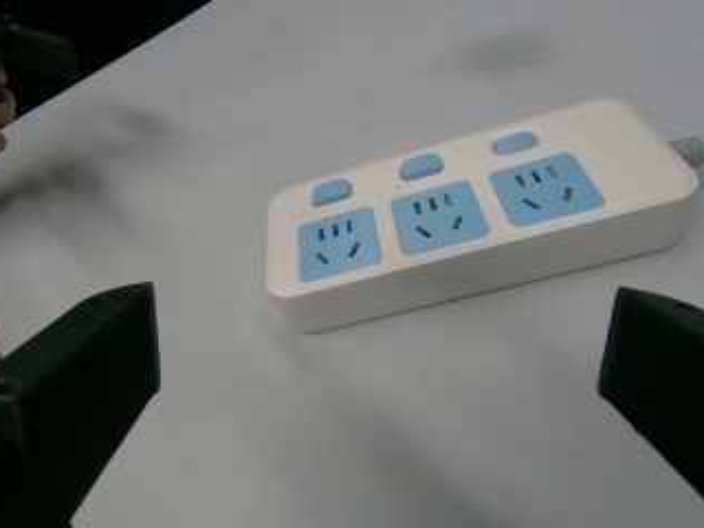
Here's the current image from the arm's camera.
What's the depth to the power strip located at <551, 194>?
[A] 13.5 inches
[B] 7.2 inches
[C] 25.2 inches
=> [B]
So how long's the power strip located at <551, 194>?
[A] 3.1 inches
[B] 6.5 inches
=> [B]
